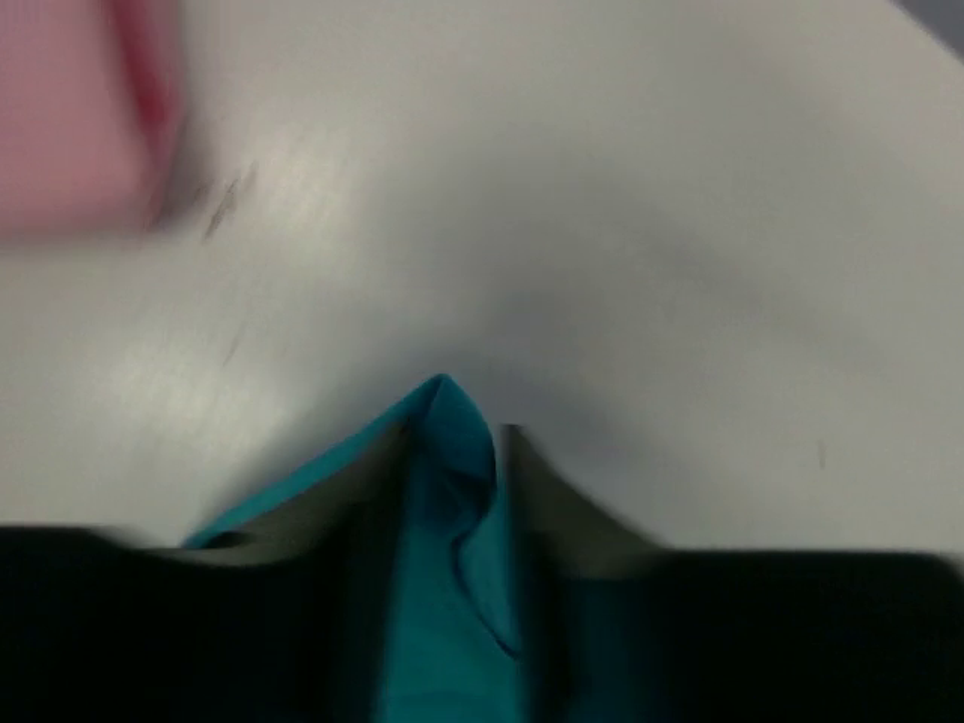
Q1. Which side would I find the pink t-shirt at (68, 121) on relative to my fingers, left or right?
A1. Left

Q2. How far is the teal t-shirt at (445, 571) from my fingertips? Roughly is fine.
A2. 6cm

Q3. Please report the distance between the lens and the pink t-shirt at (68, 121). Roughly is fine.
A3. 14cm

